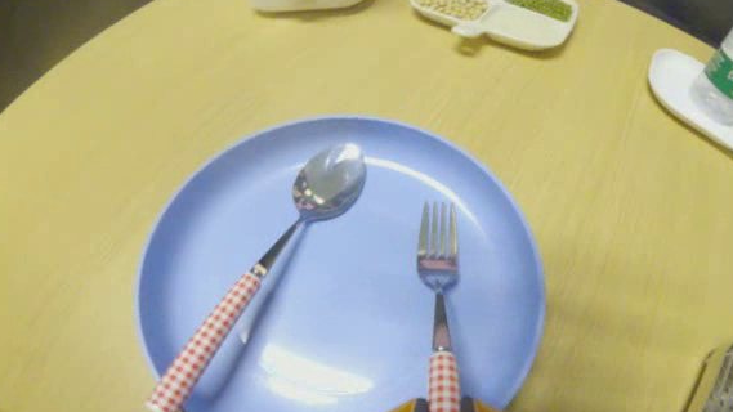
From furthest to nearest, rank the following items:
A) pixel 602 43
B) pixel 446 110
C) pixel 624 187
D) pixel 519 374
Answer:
pixel 602 43 > pixel 446 110 > pixel 624 187 > pixel 519 374

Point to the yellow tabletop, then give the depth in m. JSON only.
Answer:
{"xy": [634, 211], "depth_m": 0.248}

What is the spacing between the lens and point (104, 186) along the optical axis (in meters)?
0.289

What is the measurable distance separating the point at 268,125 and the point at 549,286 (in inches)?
9.09

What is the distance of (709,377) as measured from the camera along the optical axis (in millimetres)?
163

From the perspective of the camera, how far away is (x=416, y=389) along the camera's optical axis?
0.624ft

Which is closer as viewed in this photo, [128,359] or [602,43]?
[128,359]

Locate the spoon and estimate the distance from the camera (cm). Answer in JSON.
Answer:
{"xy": [259, 273], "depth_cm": 21.1}

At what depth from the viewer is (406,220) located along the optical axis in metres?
0.242

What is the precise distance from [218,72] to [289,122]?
15.3cm

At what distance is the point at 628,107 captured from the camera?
307mm

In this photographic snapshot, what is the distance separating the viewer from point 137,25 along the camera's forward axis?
427mm

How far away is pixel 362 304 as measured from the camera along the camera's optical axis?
0.219 meters

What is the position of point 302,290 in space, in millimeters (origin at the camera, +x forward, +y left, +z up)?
(225, 36, -52)

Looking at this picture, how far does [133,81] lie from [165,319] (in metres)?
0.286

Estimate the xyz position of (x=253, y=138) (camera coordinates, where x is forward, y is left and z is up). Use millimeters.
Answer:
(245, 69, 47)

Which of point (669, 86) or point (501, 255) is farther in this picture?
point (669, 86)

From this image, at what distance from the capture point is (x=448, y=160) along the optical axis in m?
0.247

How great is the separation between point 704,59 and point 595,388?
0.478m
